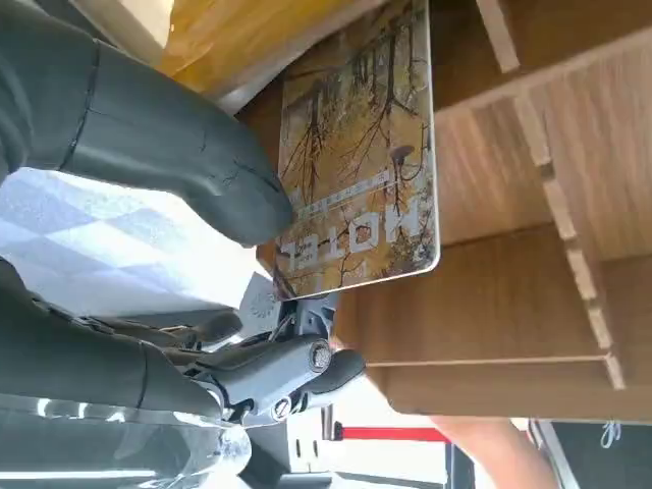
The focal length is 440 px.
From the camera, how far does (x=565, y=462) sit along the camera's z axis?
76.2cm

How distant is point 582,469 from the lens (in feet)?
2.45

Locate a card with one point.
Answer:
(360, 164)

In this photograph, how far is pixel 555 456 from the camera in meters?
0.77

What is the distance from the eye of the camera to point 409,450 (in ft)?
10.96
